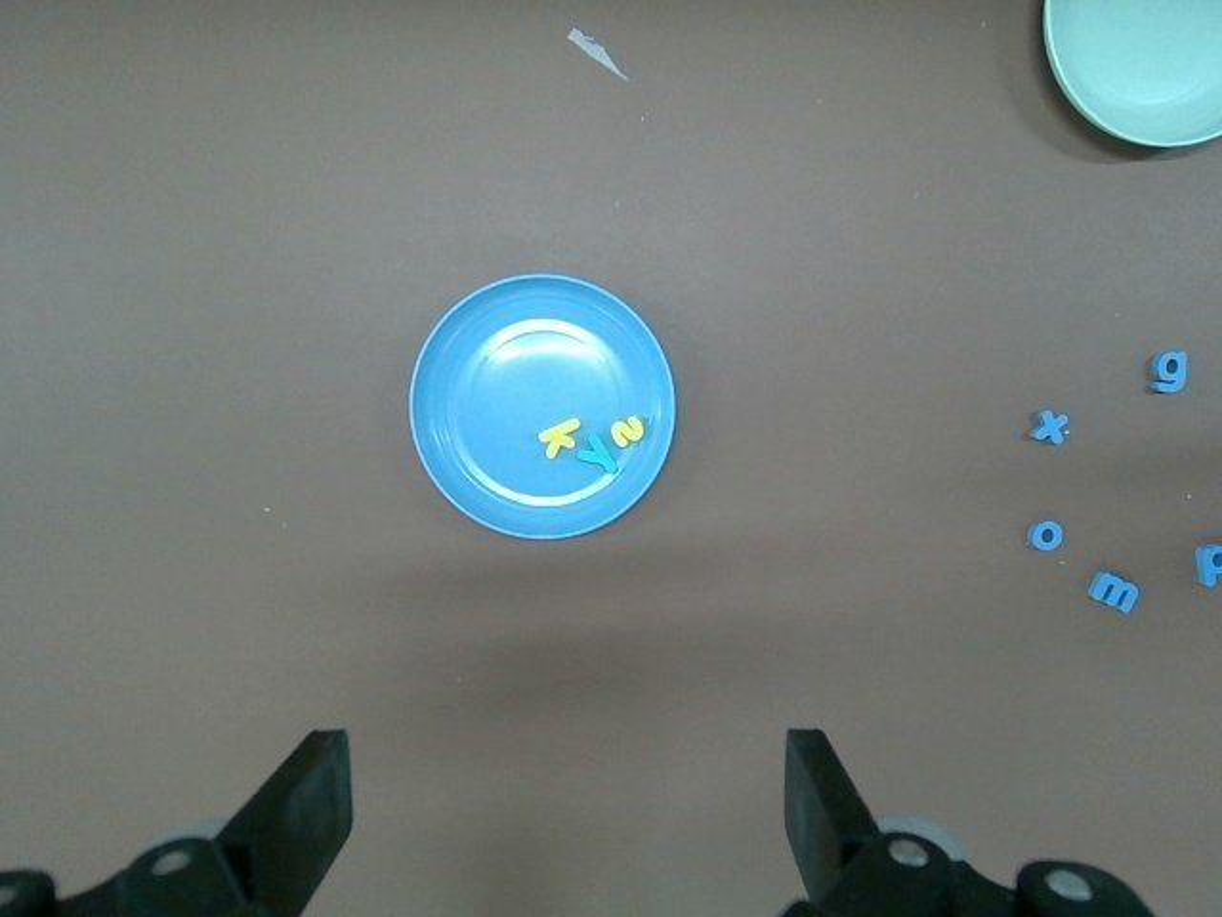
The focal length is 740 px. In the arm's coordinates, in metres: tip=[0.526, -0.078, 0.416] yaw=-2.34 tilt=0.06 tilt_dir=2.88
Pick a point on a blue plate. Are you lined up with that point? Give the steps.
Blue plate: pixel (541, 402)
Spot straight below the gripper: (588, 471)
Error right in the picture ≈ -0.035 m
Error up in the picture ≈ 0.055 m
Picture right, in the arm's axes = (cos(yaw), sin(yaw)) = (cos(-2.34), sin(-2.34)) = (-0.696, -0.718)
Picture up, in the arm's axes = (-sin(yaw), cos(yaw)) = (0.718, -0.696)
Move = error right × picture right + error up × picture up = -0.035 × (-0.696, -0.718) + 0.055 × (0.718, -0.696) = (0.064, -0.013) m
Goal = tip + move = (0.526, -0.078) + (0.064, -0.013) = (0.590, -0.091) m
Length of the move = √(0.064² + (-0.013)²) = 0.065 m
Lined up (within 0.02 m)? 0.065 ≥ 0.02, so no
